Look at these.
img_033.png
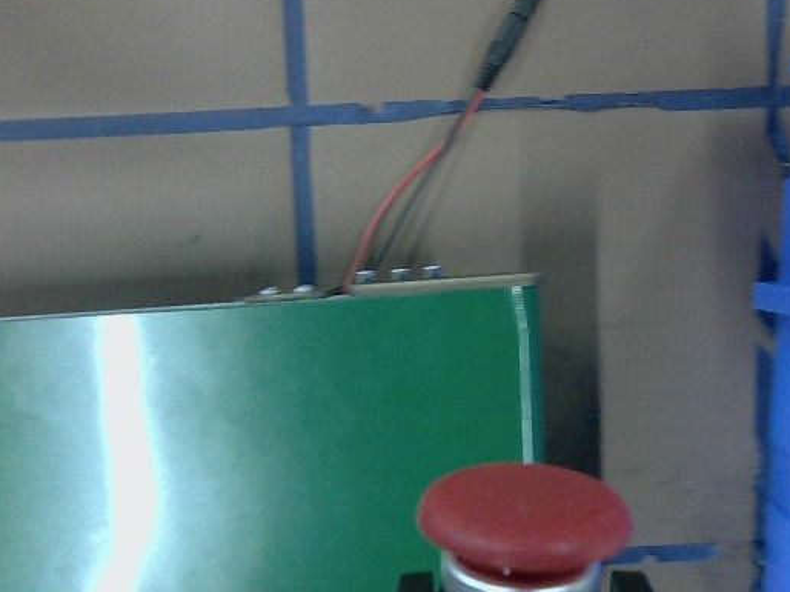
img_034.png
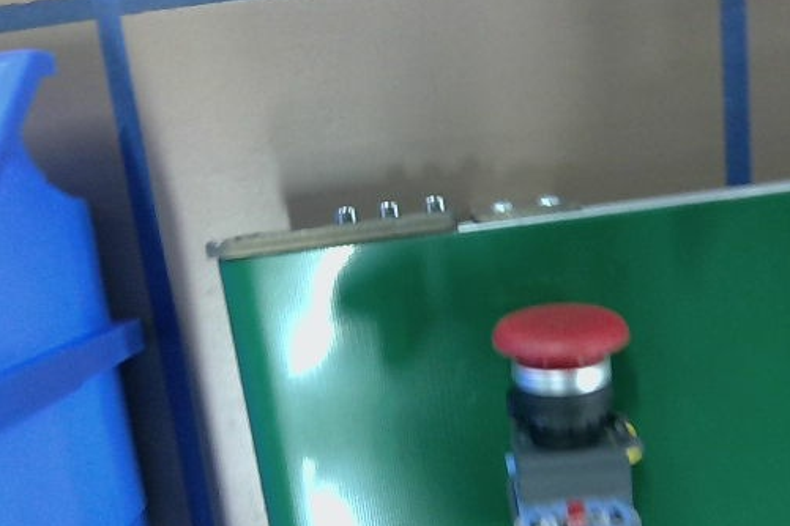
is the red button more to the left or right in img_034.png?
right

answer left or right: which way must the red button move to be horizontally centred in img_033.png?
left

